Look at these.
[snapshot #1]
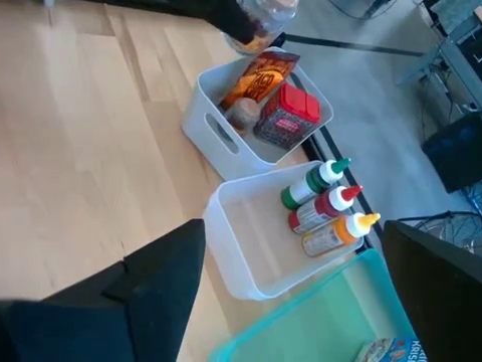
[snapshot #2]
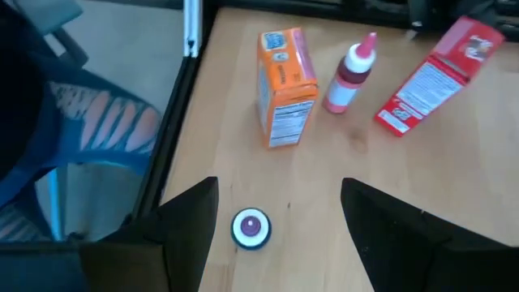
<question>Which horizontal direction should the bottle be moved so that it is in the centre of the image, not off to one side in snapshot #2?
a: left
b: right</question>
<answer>a</answer>
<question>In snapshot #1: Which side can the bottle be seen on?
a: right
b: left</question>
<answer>a</answer>
